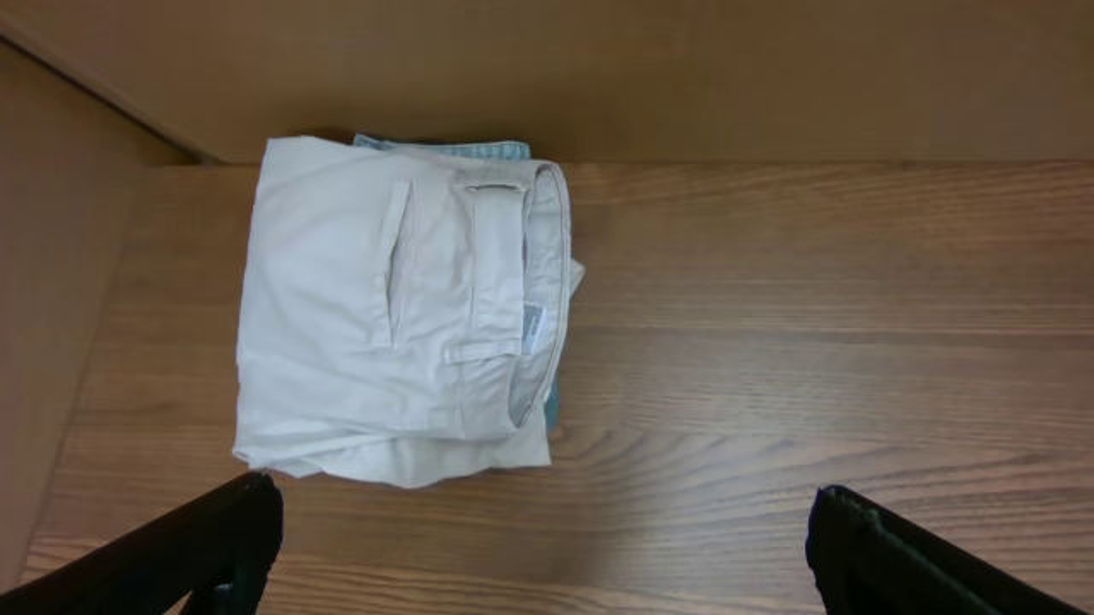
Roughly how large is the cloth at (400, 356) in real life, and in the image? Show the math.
Actual size ≈ 26.8 cm
Edges: (388, 482), (420, 149)
Apparent size = sqrt((420 - 388)^2 + (482 - 149)^2) = 335 px
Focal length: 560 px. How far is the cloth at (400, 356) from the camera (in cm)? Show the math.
Depth = focal length * actual size / apparent size = 560 * 26.8 / 335 = 44.8 cm
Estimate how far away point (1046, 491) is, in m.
0.417
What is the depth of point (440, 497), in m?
0.463
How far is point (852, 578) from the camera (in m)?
0.082
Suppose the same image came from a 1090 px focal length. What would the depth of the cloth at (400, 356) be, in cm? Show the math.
Depth = focal length * actual size / apparent size = 1090 * 26.8 / 335 = 87.2 cm
